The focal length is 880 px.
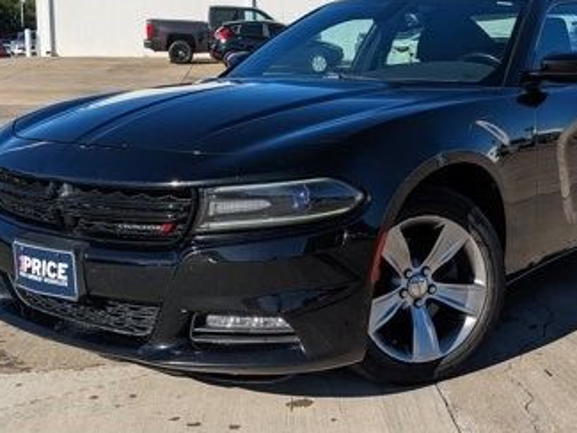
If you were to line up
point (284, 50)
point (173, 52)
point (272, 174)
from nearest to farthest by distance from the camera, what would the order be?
point (272, 174) < point (284, 50) < point (173, 52)

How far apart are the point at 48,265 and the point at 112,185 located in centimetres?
42

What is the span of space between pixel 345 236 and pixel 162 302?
64cm

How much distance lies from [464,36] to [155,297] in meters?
2.01

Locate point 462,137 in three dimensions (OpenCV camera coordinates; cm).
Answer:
(67, -31, 337)

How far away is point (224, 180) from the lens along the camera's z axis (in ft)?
9.46

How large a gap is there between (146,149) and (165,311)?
564 millimetres

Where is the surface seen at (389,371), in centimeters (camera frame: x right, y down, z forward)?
(38, 58, 331)

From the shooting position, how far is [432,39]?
410 cm

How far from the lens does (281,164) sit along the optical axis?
2.92 m

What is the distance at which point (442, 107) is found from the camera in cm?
341

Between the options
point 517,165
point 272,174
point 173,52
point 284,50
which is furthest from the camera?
point 173,52

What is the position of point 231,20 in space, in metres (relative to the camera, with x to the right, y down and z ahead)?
(-1.90, -6.60, 29.59)

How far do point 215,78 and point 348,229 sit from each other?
1.84m

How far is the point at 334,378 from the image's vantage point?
3.56m

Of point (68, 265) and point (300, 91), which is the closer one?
point (68, 265)

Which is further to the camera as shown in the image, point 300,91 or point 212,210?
point 300,91

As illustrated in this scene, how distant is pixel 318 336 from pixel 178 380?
0.91m

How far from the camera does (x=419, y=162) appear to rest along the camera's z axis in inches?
125

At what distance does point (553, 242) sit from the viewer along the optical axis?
4.01 metres

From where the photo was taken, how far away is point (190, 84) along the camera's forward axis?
4322 mm

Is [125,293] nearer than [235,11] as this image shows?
Yes

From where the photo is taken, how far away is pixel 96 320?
3136mm
